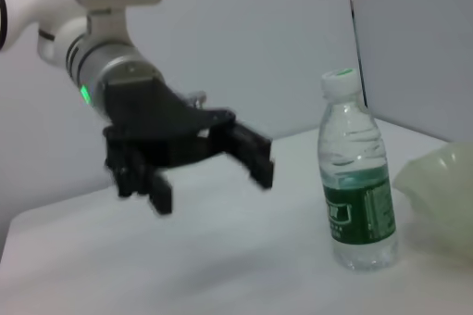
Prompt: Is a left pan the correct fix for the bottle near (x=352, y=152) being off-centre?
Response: no

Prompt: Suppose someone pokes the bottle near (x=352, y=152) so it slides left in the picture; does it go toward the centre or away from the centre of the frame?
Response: toward the centre

